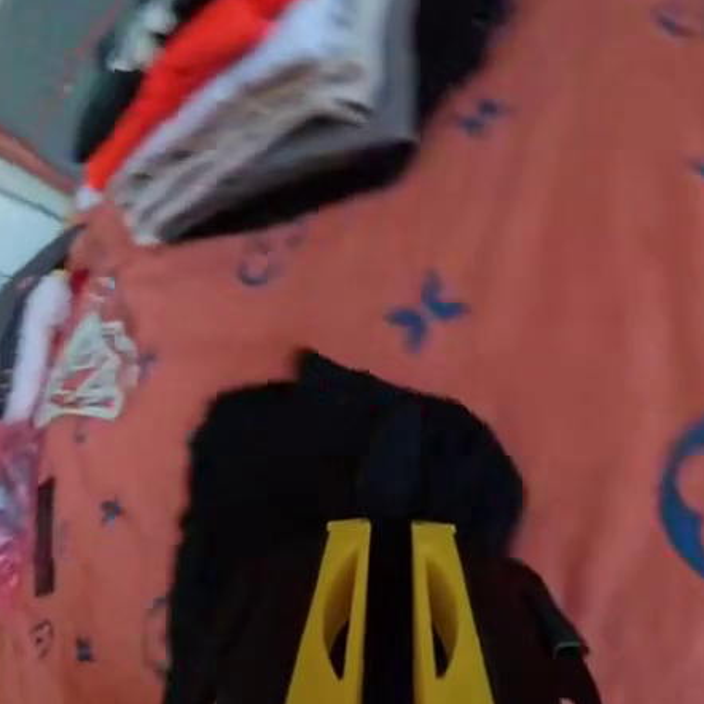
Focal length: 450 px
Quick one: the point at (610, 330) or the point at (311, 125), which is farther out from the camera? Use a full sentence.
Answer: Checking the point at (311, 125) against the point at (610, 330), the farther from the camera turns out to be the point at (311, 125).
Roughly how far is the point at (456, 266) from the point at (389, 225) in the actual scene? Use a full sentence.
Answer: The straight-line distance between the point at (456, 266) and the point at (389, 225) is 3.0 inches.
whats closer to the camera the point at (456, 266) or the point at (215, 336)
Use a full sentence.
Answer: Between the point at (456, 266) and the point at (215, 336), the one closer to the camera is the point at (456, 266).
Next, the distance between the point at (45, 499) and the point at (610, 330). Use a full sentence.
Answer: The straight-line distance between the point at (45, 499) and the point at (610, 330) is 30.2 inches.
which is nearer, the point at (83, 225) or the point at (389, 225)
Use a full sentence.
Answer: Between the point at (83, 225) and the point at (389, 225), the one that comes first in depth is the point at (389, 225).
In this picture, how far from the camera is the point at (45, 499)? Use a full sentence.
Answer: From the viewpoint of this photo, the point at (45, 499) is 23.6 inches away.
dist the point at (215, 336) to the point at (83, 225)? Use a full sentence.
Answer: The 3D distance between the point at (215, 336) and the point at (83, 225) comes to 32.2 inches.
